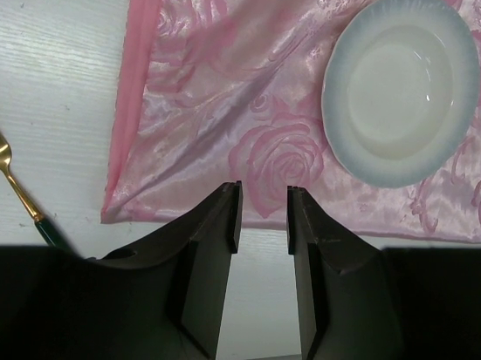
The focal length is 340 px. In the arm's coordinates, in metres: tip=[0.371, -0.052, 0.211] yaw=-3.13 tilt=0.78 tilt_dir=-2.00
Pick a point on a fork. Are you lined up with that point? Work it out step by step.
Fork: at (50, 233)
Where the gripper would land, going straight down: (192, 135)
Error right in the image: about -0.125 m
Error up in the image: about -0.083 m
Image right, in the arm's axes = (cos(yaw), sin(yaw)) = (cos(-3.13), sin(-3.13)) = (-1.000, -0.012)
Image up, in the arm's axes = (-sin(yaw), cos(yaw)) = (0.012, -1.000)
Move = error right * image right + error up * image up = -0.125 * (-1.000, -0.012) + (-0.083) * (0.012, -1.000) = (0.124, 0.085) m
Goal = tip + move = (0.371, -0.052) + (0.124, 0.085) = (0.495, 0.033) m
Distance to move = sqrt(0.124^2 + 0.085^2) = 0.150 m
Lined up (within 0.02 m)? 0.150 >= 0.02, so no
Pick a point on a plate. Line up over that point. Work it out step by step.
Plate: at (401, 90)
Where the gripper would land, going straight down: (192, 135)
Error right in the image: about 0.241 m
Error up in the image: about 0.042 m
Image right, in the arm's axes = (cos(yaw), sin(yaw)) = (cos(-3.13), sin(-3.13)) = (-1.000, -0.012)
Image up, in the arm's axes = (-sin(yaw), cos(yaw)) = (0.012, -1.000)
Move = error right * image right + error up * image up = 0.241 * (-1.000, -0.012) + 0.042 * (0.012, -1.000) = (-0.240, -0.045) m
Goal = tip + move = (0.371, -0.052) + (-0.240, -0.045) = (0.131, -0.097) m
Distance to move = sqrt((-0.240)^2 + (-0.045)^2) = 0.244 m
Lined up before the move (within 0.02 m)? 0.244 >= 0.02, so no
